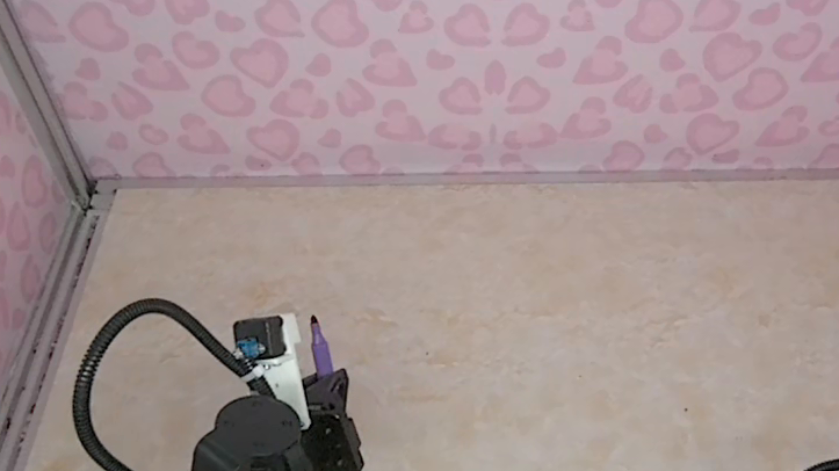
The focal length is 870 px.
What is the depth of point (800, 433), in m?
0.974
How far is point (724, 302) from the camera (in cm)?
109.6
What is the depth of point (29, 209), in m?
1.150
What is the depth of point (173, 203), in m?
1.226
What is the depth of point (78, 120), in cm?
118.2
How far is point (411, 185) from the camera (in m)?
1.234
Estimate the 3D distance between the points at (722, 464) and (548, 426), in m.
0.195
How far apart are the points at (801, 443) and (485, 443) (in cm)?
35.3
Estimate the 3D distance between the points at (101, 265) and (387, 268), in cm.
38.0
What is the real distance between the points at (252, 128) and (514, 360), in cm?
48.7
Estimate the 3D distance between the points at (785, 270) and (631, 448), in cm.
34.0
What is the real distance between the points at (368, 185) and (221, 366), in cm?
63.1
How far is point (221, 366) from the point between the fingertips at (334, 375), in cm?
16.1
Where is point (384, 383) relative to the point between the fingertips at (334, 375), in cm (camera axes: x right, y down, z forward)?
2.6, 4.4, 24.6
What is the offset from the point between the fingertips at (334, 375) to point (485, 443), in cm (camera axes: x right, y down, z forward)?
14.3, 10.5, 19.7
